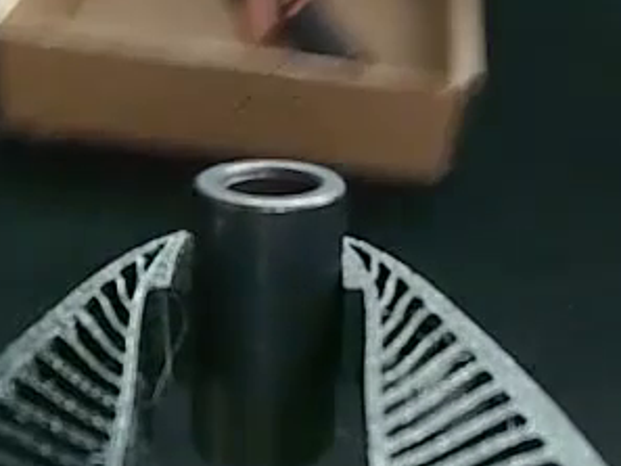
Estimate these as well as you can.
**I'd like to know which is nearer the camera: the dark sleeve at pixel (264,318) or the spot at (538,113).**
the dark sleeve at pixel (264,318)

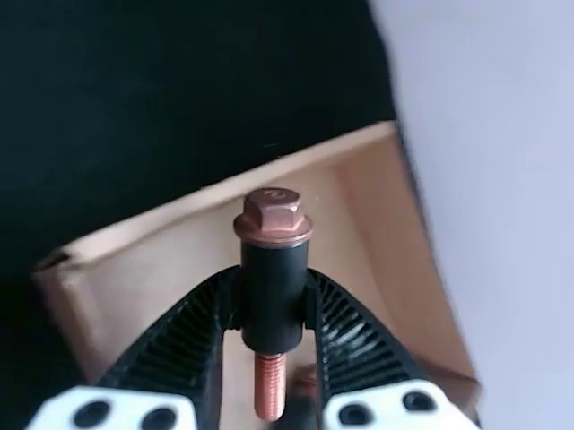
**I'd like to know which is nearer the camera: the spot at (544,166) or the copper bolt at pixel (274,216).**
the copper bolt at pixel (274,216)

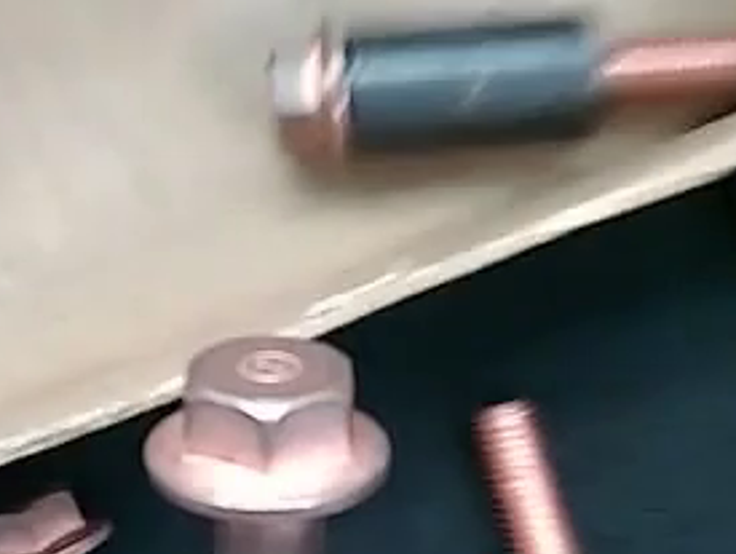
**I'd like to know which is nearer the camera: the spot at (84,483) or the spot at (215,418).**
the spot at (215,418)

